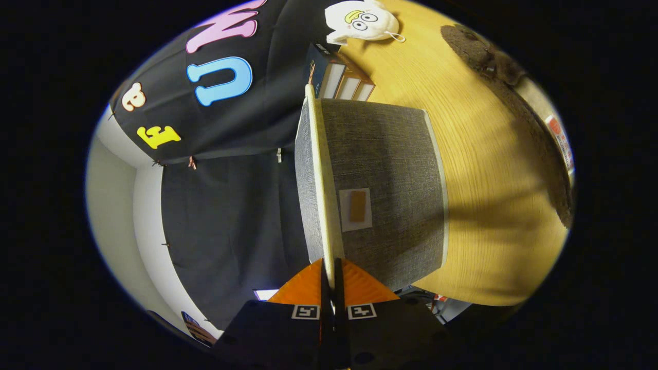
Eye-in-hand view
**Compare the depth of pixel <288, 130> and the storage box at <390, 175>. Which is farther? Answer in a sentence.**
The farther one is pixel <288, 130>.

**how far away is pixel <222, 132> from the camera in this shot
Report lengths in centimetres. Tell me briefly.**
About 88.9 centimeters from the camera.

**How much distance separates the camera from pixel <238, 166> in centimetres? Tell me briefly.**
Somewhere near 110.0 centimeters.

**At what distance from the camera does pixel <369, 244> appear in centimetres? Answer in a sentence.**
It's roughly 15.1 centimeters from the lens.

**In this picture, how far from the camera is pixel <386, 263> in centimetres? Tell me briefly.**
About 15.7 centimeters from the camera.

